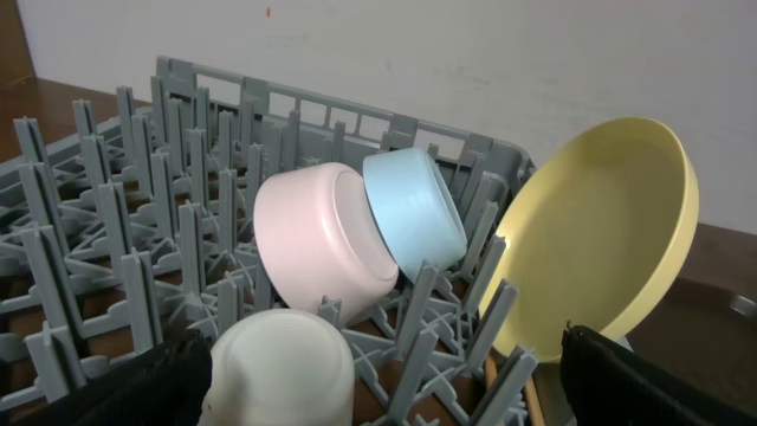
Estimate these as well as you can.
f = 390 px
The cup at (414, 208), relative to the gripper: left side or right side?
right
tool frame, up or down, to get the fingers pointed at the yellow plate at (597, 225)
down
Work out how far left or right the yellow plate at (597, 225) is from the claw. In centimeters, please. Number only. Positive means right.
+15.4
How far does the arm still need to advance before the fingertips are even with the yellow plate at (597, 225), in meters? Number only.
0.170
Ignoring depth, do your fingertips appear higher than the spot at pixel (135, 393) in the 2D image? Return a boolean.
True
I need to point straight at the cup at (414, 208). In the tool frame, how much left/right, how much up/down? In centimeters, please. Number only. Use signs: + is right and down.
[+2.4, +4.6]
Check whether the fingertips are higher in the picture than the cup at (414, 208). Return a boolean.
False
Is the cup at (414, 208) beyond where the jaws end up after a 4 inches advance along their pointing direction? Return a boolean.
True
